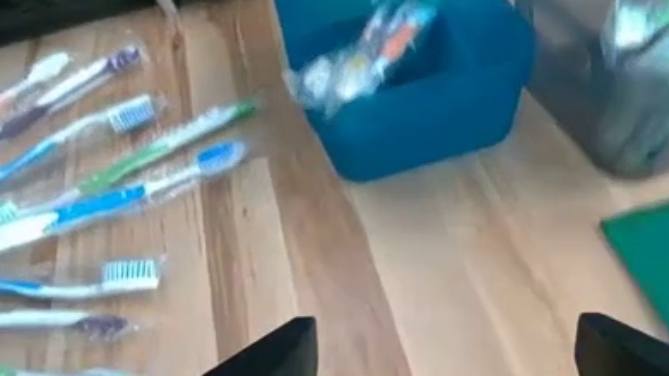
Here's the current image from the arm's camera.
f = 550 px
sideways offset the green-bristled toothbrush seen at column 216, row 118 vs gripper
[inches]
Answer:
Left 5.4 inches.
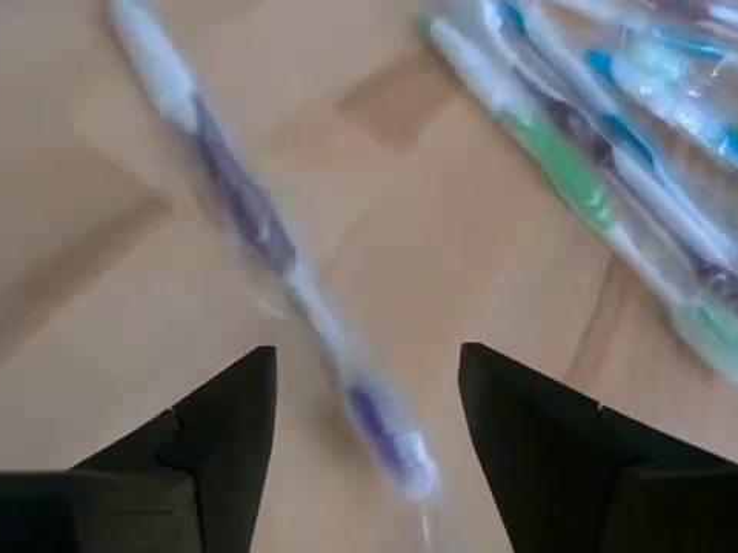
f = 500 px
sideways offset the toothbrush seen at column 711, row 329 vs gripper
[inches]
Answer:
Right 5.1 inches.
